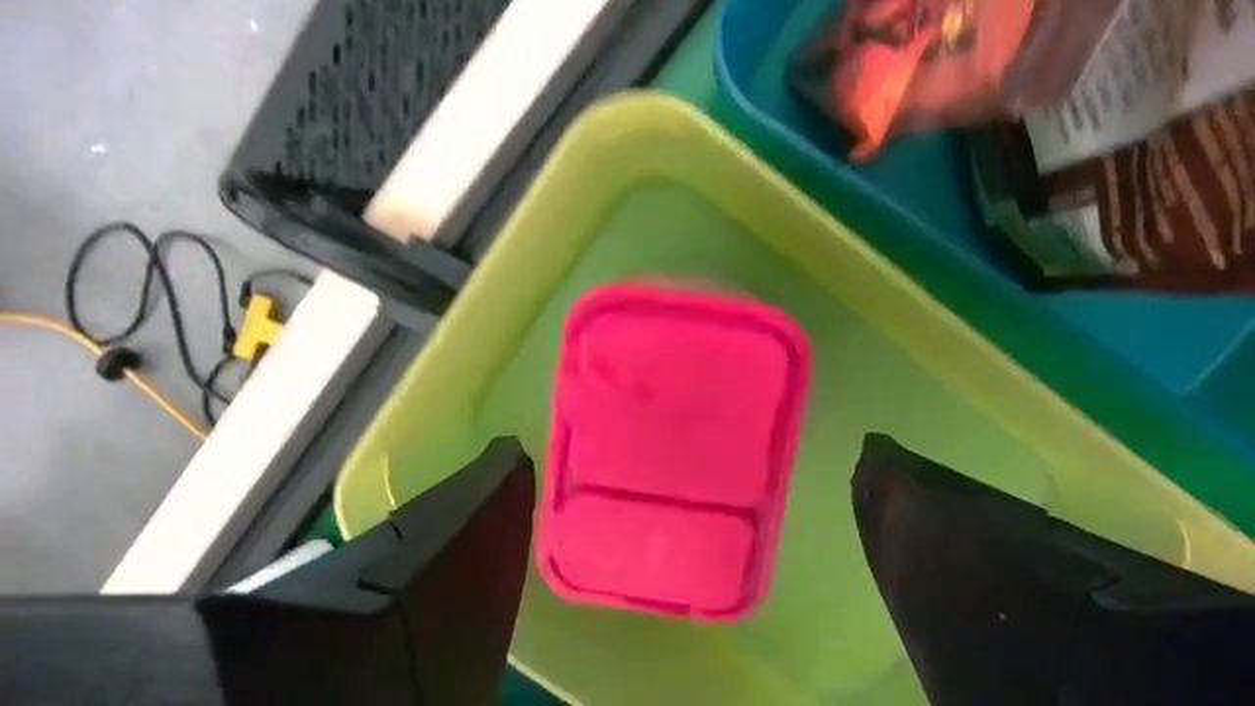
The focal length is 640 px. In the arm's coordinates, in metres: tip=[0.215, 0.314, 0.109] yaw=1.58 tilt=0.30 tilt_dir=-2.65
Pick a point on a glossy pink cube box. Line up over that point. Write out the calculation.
Glossy pink cube box: pixel (673, 446)
Where the gripper would land: (694, 457)
Offset right in the picture ≈ -0.004 m
Offset up in the picture ≈ 0.002 m
Picture right, in the arm's axes = (cos(yaw), sin(yaw)) = (cos(1.58), sin(1.58)) = (-0.009, 1.000)
Picture up, in the arm's axes = (-sin(yaw), cos(yaw)) = (-1.000, -0.009)
Move = offset right × picture right + offset up × picture up = -0.004 × (-0.009, 1.000) + 0.002 × (-1.000, -0.009) = (-0.002, -0.004) m
Target = tip + move = (0.215, 0.314) + (-0.002, -0.004) = (0.213, 0.310) m
Distance to move = √((-0.002)² + (-0.004)²) = 0.004 m
Lined up already (within 0.02 m)? 0.004 < 0.02, so yes
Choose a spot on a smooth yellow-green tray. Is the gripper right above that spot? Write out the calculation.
Smooth yellow-green tray: pixel (942, 393)
Where the gripper would land: (694, 457)
Offset right in the picture ≈ 0.072 m
Offset up in the picture ≈ 0.000 m
Picture right, in the arm's axes = (cos(yaw), sin(yaw)) = (cos(1.58), sin(1.58)) = (-0.009, 1.000)
Picture up, in the arm's axes = (-sin(yaw), cos(yaw)) = (-1.000, -0.009)
Move = offset right × picture right + offset up × picture up = 0.072 × (-0.009, 1.000) + 0.000 × (-1.000, -0.009) = (-0.001, 0.072) m
Target = tip + move = (0.215, 0.314) + (-0.001, 0.072) = (0.214, 0.386) m
Distance to move = √((-0.001)² + 0.072²) = 0.072 m
Lined up (within 0.02 m)? 0.072 ≥ 0.02, so no
